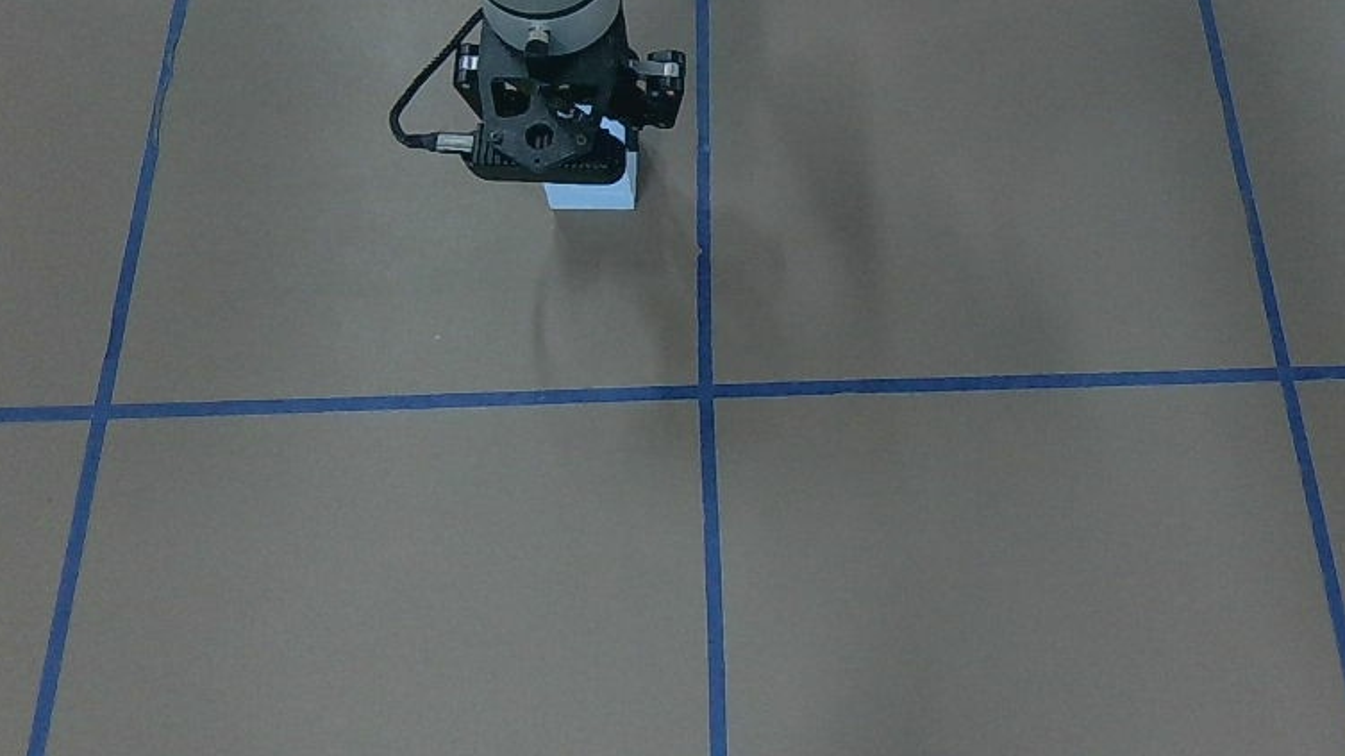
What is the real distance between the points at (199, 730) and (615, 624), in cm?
25.0
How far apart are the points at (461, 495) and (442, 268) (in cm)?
16.2
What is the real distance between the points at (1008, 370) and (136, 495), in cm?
57.5
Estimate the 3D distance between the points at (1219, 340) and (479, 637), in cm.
53.7
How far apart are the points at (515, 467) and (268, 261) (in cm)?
23.2
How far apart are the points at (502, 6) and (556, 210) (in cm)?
27.5
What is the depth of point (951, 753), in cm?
74.8
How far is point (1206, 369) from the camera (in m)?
0.855
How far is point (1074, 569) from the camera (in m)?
0.799
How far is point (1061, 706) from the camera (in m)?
0.760
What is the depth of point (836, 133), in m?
0.923
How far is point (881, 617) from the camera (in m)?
0.780
